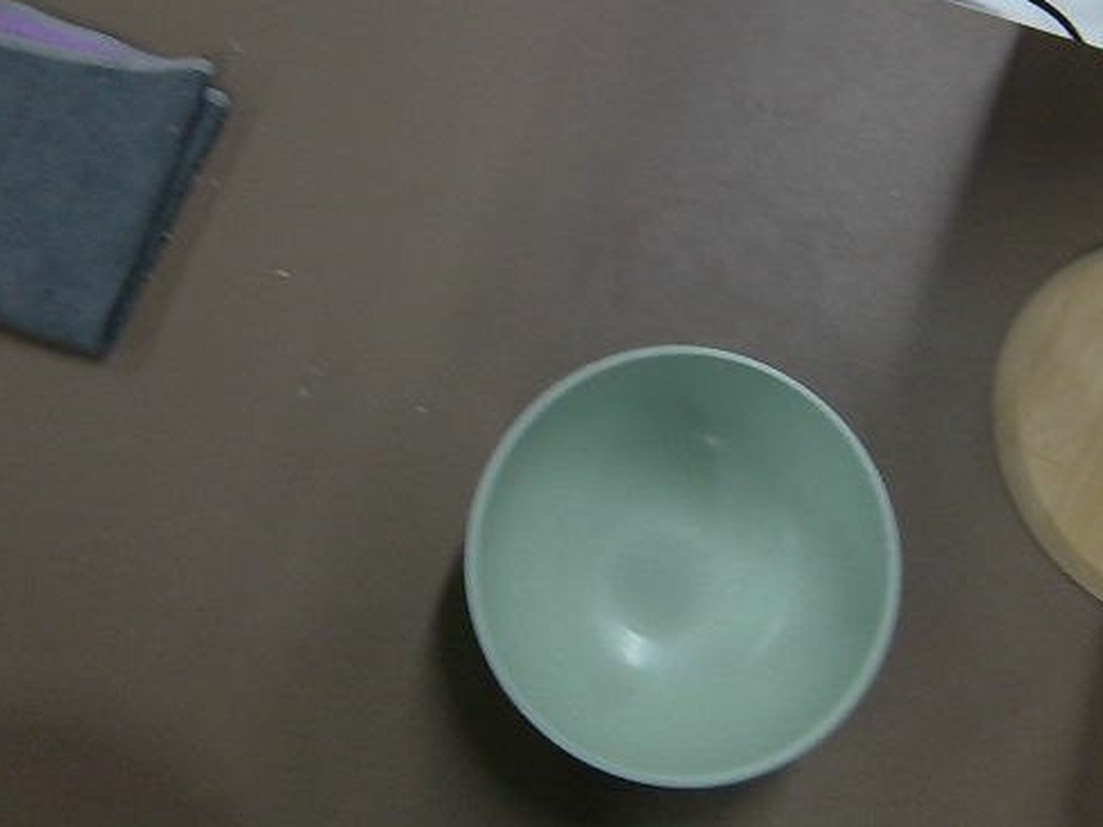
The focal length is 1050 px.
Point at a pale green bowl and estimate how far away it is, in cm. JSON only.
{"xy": [685, 540], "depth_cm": 37.3}
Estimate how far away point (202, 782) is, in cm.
35.7
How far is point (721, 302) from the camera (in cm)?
40.9
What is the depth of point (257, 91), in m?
0.437
